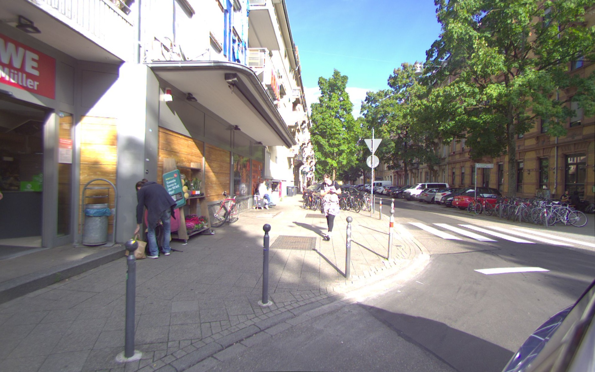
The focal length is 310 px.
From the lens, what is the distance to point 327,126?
1172 inches

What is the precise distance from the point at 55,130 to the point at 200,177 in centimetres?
337

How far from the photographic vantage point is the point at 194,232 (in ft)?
23.4

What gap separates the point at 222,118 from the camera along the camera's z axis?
1072 cm

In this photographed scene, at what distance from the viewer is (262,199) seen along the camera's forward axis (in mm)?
15639

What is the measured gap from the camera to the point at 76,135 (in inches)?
225

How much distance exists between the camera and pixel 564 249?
7.45m

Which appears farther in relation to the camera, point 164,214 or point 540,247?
point 540,247

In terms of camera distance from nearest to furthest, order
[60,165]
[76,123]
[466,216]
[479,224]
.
1. [60,165]
2. [76,123]
3. [479,224]
4. [466,216]

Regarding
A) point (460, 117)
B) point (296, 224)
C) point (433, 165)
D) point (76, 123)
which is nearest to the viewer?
point (76, 123)

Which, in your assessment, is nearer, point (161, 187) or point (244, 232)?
point (161, 187)

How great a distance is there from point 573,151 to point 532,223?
36.9 feet

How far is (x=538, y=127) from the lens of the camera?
23569mm

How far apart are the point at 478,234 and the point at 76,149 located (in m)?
10.9

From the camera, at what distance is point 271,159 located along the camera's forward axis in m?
21.4

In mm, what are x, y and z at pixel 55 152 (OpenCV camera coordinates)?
(-4087, -493, 5271)

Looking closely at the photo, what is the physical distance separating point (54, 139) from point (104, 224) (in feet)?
5.31

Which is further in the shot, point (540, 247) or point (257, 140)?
point (257, 140)

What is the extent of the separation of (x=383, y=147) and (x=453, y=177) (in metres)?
10.1

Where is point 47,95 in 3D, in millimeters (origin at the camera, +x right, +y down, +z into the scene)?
(-4081, -1393, 5102)

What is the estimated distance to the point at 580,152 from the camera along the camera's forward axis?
19.9 meters

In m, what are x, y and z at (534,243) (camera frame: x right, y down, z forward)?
(6.39, 1.57, 8.16)

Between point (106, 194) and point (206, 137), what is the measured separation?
12.9 feet
